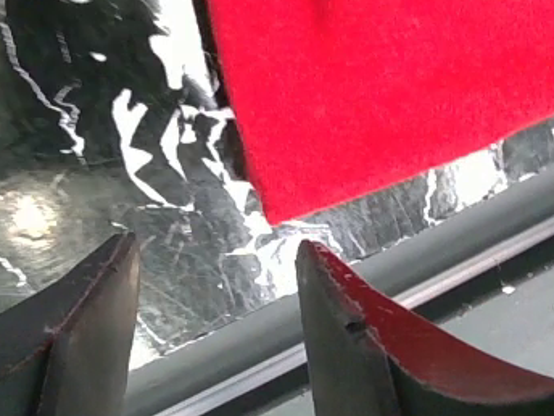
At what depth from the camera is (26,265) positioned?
0.168 meters

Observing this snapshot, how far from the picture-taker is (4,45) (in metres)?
0.138

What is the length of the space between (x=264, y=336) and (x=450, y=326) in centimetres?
6.9

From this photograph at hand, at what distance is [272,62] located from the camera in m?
0.155

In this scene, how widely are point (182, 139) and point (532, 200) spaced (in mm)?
140

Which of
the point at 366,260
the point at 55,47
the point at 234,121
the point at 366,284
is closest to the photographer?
the point at 366,284

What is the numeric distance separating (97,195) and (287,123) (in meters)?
0.054

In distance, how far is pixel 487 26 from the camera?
0.172 meters

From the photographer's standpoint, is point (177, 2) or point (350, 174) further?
point (350, 174)

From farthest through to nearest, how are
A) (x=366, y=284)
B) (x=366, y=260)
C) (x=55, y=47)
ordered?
(x=366, y=260) > (x=55, y=47) > (x=366, y=284)

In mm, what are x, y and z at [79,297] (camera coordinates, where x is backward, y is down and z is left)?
(-101, 15, 32)

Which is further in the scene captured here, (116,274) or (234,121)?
(234,121)

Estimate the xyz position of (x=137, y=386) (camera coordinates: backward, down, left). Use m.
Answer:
(-0.214, 0.060, 0.048)

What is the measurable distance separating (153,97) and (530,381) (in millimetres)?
113

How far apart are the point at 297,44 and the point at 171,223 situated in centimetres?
6.1

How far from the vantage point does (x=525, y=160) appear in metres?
0.212

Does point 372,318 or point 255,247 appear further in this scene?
point 255,247

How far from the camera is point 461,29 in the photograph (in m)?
0.170

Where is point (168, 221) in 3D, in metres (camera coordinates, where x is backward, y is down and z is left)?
(-0.176, 0.004, 0.031)

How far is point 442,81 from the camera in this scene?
17.4 centimetres

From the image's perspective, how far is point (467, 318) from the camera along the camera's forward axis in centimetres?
23.8

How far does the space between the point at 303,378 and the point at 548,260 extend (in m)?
0.100

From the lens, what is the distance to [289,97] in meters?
0.161
